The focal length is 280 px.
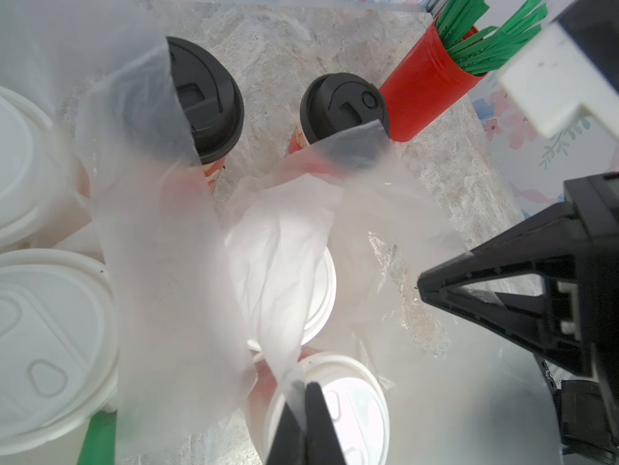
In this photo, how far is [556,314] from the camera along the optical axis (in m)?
0.131

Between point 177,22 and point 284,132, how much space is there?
207 mm

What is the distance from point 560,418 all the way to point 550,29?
0.519 m

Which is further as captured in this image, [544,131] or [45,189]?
[45,189]

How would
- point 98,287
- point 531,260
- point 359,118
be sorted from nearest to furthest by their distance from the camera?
point 531,260
point 98,287
point 359,118

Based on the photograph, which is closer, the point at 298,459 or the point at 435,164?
the point at 298,459

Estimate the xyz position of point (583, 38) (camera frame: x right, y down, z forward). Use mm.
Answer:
(85, -56, 86)

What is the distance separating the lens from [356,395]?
0.589ft

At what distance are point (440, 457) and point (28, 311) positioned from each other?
486mm

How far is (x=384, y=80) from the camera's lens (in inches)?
21.13

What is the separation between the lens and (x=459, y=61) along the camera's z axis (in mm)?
372

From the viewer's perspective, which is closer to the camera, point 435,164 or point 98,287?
point 98,287

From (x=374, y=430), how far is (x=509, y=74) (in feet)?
0.638

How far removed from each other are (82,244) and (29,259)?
0.024 m

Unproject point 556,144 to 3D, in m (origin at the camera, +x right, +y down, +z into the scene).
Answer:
(0.514, -0.171, 0.573)

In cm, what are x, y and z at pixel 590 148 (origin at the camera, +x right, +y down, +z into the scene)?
(54.3, -15.1, 53.1)

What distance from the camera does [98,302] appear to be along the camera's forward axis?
141mm

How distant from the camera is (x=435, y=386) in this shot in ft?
1.342

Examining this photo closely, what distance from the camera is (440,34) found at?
0.376 meters

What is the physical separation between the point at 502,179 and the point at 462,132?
134 millimetres

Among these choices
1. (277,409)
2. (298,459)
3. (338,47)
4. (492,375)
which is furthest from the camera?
(338,47)

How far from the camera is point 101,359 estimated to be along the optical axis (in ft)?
0.443

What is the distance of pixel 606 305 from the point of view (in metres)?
0.108
